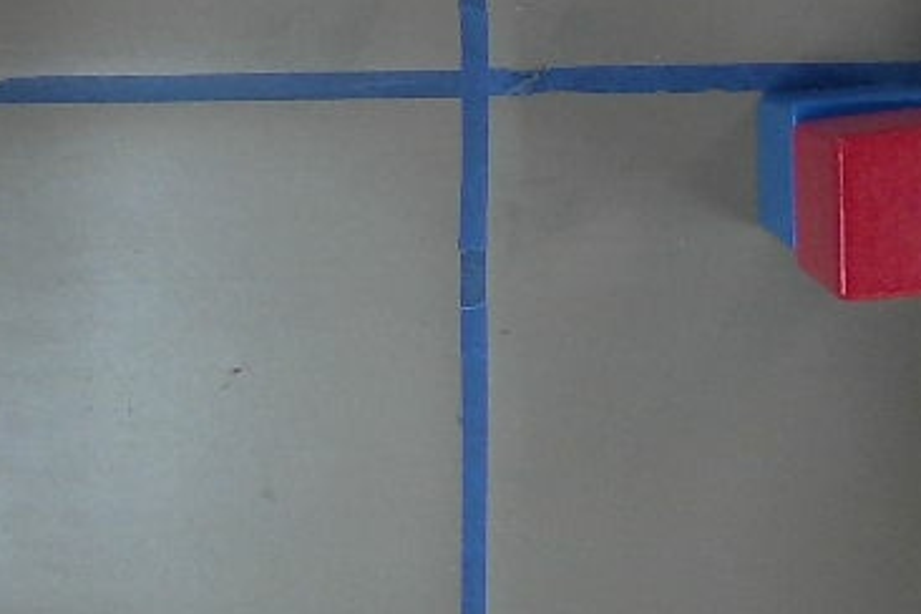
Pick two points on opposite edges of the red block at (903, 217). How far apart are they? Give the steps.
Actual size: about 5.4 cm
Opposite edges: (903, 111), (903, 295)
Size in pixels = 295 - 111 = 184 px
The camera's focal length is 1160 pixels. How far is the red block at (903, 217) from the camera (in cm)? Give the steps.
Depth = focal length * actual size / size in pixels = 1160 * 5.4 / 184 = 34.0 cm
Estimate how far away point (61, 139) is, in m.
0.438
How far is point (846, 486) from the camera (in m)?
0.452
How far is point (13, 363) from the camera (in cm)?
45.9
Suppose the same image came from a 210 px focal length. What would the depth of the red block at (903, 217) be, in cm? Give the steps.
Depth = focal length * actual size / size in pixels = 210 * 5.4 / 184 = 6.2 cm
